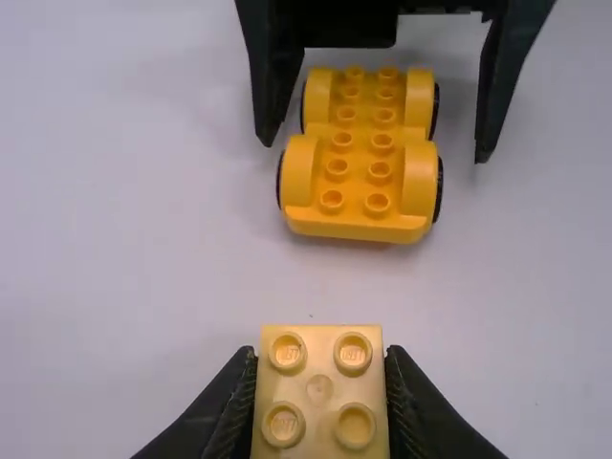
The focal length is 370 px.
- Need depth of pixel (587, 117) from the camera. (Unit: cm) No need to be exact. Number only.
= 19
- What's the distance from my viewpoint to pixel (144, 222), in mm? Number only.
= 165
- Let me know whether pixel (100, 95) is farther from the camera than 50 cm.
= No
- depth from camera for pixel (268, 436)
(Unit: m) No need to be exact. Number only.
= 0.08
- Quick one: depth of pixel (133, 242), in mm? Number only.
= 159
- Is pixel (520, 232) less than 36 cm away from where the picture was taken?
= Yes
